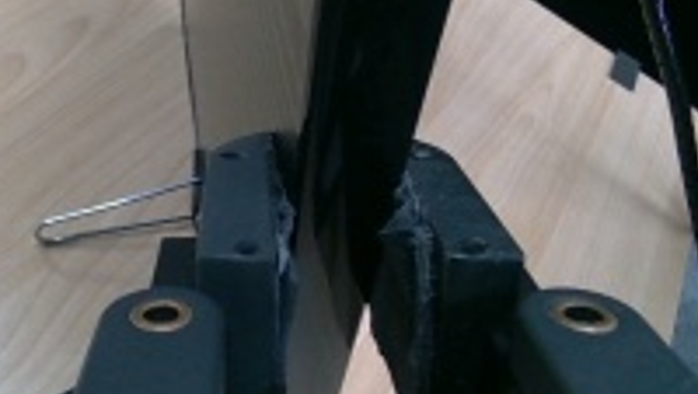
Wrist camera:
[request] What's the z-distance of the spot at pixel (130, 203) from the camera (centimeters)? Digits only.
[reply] 32.9
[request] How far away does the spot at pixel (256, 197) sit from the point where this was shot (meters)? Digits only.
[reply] 0.093
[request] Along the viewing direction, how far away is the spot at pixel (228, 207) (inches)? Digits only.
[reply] 3.6
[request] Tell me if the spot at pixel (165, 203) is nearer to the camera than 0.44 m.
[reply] yes
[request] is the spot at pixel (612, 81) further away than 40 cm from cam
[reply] yes
